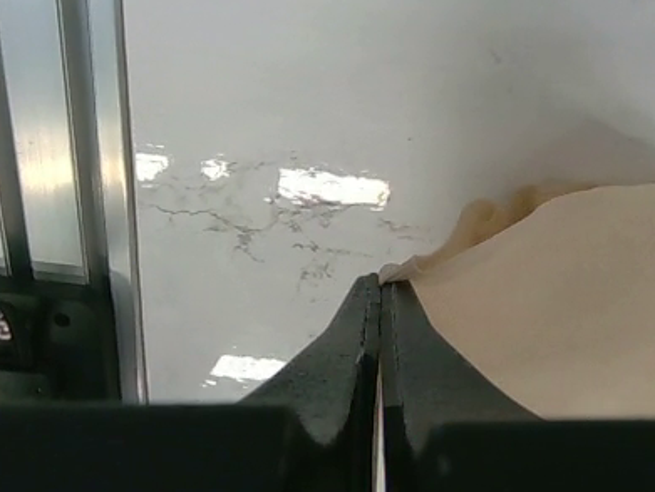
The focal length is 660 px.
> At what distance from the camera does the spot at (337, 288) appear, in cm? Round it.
25 cm
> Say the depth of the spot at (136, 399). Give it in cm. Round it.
29 cm
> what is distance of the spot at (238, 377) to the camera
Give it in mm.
274 mm
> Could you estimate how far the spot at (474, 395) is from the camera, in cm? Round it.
8 cm
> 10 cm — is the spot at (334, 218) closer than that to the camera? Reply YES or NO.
NO
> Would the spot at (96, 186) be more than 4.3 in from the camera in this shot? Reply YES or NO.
YES
